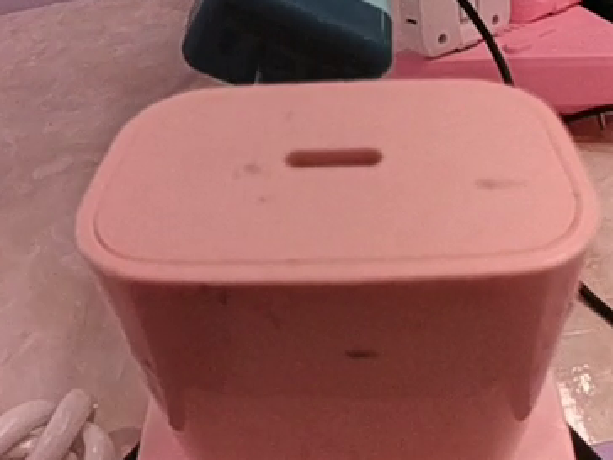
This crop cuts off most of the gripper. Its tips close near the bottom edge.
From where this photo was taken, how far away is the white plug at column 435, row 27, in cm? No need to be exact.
28 cm
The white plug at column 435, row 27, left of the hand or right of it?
Right
